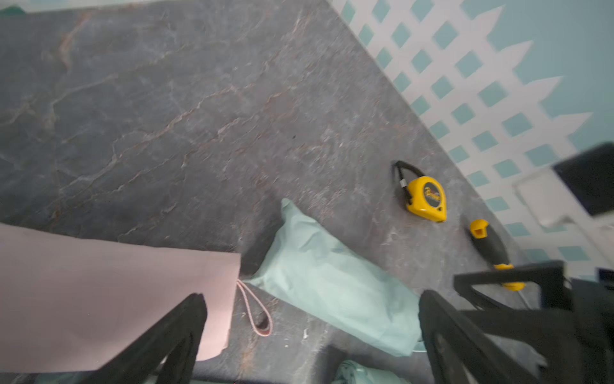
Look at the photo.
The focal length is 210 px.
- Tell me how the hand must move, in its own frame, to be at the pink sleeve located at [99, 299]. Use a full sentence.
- It's 13.1 centimetres to the left, 3.1 centimetres down and 2.7 centimetres forward.
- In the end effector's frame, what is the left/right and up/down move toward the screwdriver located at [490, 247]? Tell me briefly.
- Shift 27.3 centimetres to the right and 13.5 centimetres down.
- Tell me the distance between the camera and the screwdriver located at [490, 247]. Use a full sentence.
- In this image, the depth of the screwdriver located at [490, 247] is roughly 32.4 centimetres.
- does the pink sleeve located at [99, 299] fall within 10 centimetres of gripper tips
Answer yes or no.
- No.
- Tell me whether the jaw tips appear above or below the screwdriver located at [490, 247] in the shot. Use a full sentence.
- In the shot, the jaw tips are below the screwdriver located at [490, 247].
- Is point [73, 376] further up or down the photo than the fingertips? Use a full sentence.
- Point [73, 376] is further down in the photo.
